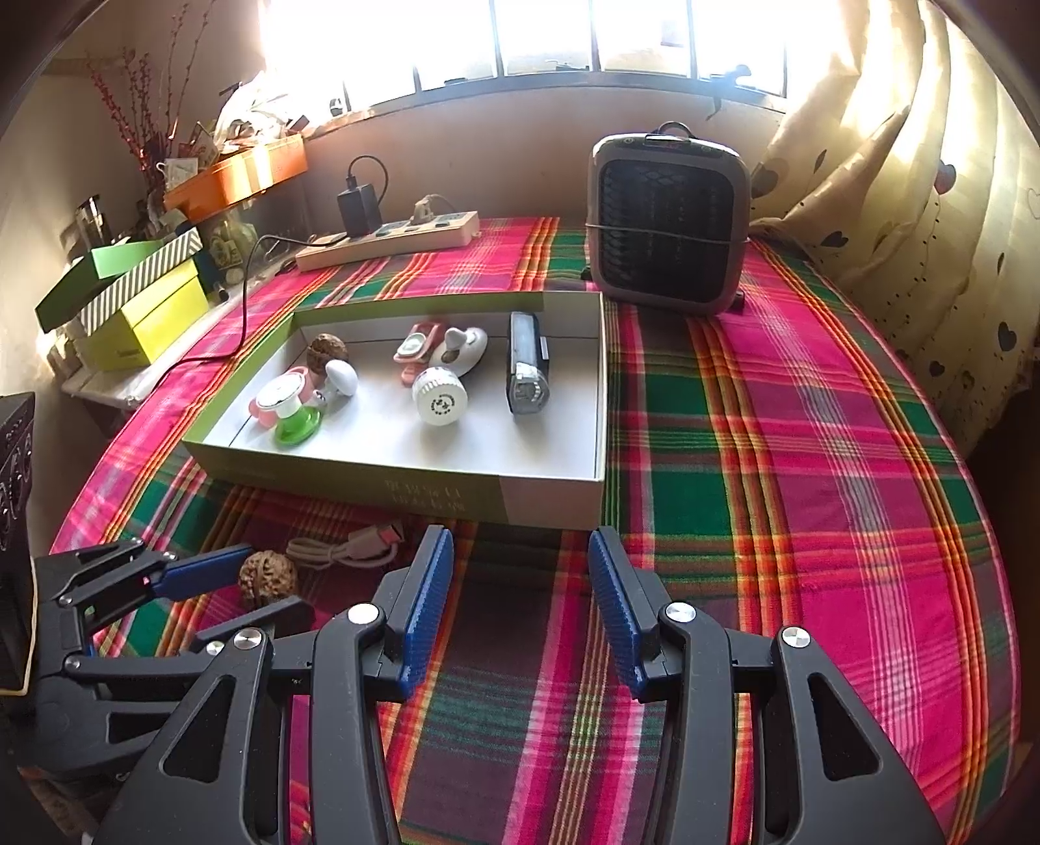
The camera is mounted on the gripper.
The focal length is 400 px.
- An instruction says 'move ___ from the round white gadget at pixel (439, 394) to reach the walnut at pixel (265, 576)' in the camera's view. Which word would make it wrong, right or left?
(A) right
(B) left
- A
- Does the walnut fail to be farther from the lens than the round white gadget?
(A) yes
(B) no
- A
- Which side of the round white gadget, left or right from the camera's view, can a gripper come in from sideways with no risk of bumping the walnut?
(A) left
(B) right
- B
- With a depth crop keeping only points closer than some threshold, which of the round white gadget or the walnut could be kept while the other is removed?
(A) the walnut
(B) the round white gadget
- A
